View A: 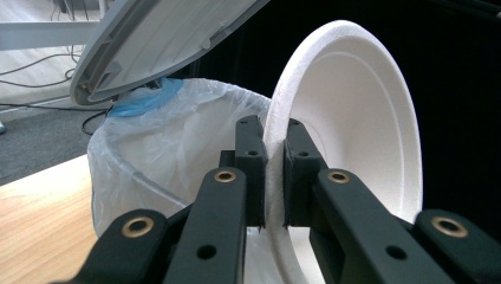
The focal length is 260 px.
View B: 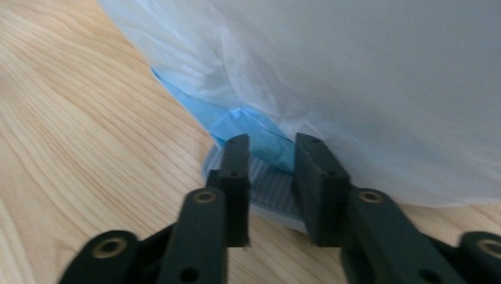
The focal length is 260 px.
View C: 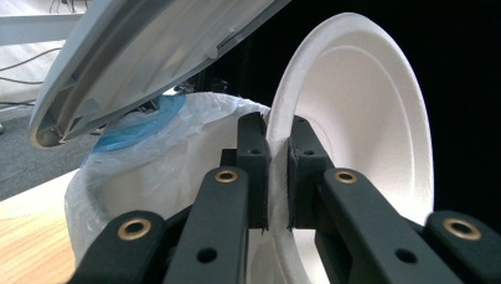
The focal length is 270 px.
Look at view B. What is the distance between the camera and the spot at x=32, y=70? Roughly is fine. 229 mm.
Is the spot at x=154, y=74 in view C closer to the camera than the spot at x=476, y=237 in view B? No.
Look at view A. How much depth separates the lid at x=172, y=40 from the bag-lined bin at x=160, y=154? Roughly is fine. 65 mm.
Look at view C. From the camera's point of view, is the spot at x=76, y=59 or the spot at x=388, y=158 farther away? The spot at x=388, y=158.
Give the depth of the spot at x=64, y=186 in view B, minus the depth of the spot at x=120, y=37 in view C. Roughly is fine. 70 mm.
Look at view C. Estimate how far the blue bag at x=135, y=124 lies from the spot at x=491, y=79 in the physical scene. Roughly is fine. 821 mm.
